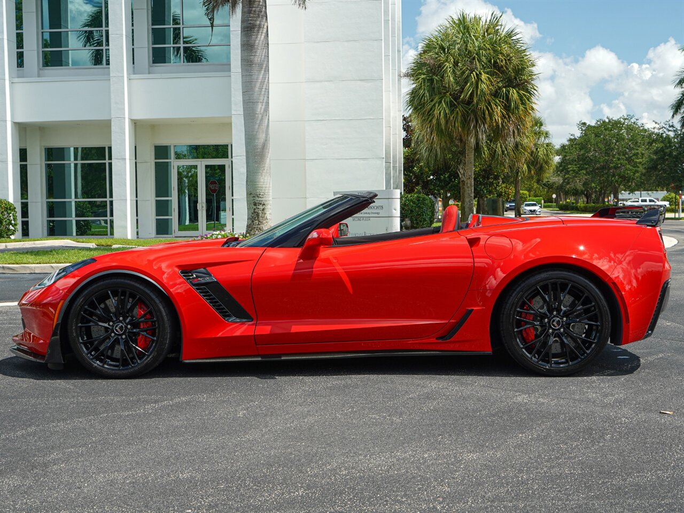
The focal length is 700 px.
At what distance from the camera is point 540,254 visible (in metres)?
4.67

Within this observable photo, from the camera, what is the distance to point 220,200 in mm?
25219

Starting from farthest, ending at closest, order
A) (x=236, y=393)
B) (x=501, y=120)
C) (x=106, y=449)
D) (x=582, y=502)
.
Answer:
(x=501, y=120), (x=236, y=393), (x=106, y=449), (x=582, y=502)

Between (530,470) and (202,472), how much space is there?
1.46m

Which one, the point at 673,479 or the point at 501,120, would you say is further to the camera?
the point at 501,120

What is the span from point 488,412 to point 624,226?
5.85ft

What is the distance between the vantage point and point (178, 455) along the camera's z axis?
11.0 ft

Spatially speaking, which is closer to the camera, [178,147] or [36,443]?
[36,443]

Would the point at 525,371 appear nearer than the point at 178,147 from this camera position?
Yes

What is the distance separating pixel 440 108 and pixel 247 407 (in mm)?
19228

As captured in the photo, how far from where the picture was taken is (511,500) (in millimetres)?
2816

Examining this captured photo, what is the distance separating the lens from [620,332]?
15.5ft

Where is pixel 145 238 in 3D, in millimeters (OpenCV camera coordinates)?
(-6852, -623, 24469)

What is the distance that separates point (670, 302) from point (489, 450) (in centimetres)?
607

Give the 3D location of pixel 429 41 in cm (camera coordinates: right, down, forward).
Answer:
(294, -717, 2350)

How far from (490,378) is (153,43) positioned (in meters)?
22.3

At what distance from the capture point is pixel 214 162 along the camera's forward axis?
25.0 metres

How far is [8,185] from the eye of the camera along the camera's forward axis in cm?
2330

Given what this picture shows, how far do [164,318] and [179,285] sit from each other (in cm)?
24

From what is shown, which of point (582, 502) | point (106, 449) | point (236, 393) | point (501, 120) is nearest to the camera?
point (582, 502)

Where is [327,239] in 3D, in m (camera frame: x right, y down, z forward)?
(-0.09, -0.11, 4.66)

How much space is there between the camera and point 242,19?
15.8 metres

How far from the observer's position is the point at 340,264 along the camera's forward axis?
4691 mm
